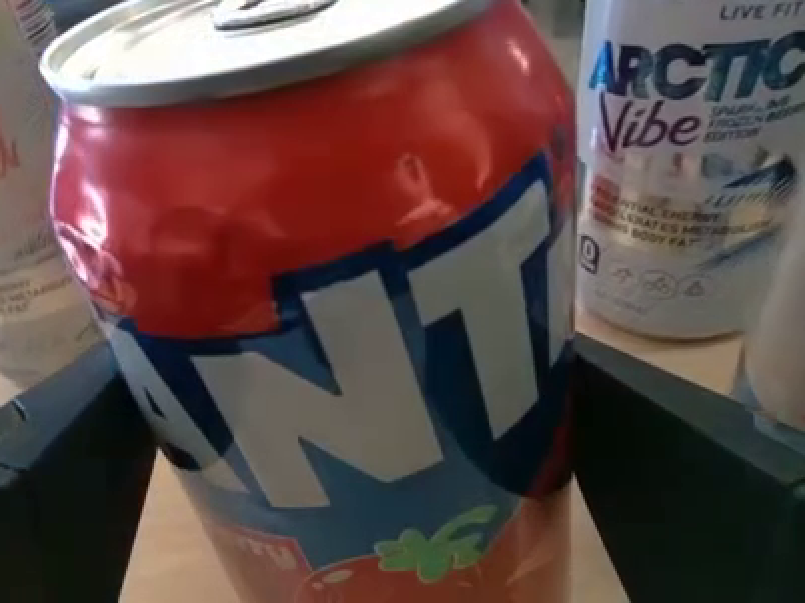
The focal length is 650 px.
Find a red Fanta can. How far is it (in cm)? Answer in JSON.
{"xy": [328, 224], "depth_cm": 5.9}
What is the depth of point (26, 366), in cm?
19.5
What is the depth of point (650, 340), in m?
0.183
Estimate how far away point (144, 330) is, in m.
0.067
